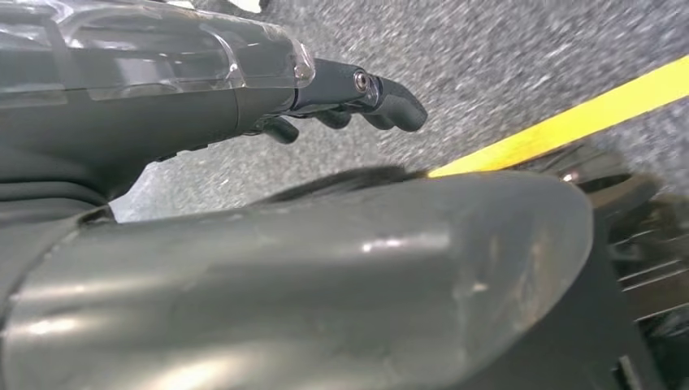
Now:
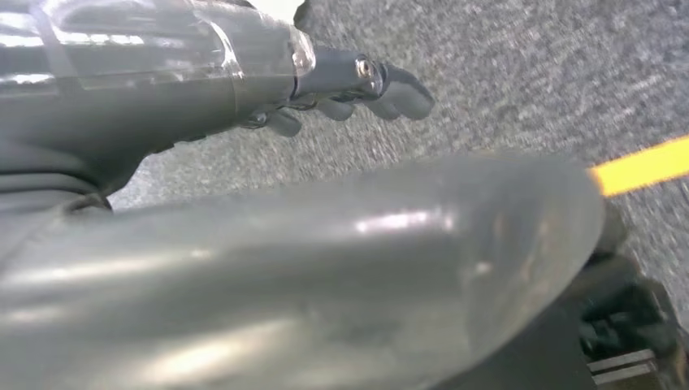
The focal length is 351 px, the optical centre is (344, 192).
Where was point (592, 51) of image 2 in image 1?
out of view
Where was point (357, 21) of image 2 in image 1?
out of view
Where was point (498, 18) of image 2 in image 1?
out of view
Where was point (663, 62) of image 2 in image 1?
out of view
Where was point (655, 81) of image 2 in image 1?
out of view
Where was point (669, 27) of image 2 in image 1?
out of view
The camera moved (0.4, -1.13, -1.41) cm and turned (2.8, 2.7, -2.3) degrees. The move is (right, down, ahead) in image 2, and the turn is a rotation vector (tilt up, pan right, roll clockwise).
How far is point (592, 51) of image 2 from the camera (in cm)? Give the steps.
Same point in image 1: out of view, so can't triangulate
Estimated depth ≈ 44.4 cm
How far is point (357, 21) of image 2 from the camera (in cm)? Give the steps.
Same point in image 1: out of view, so can't triangulate
Estimated depth ≈ 62.0 cm
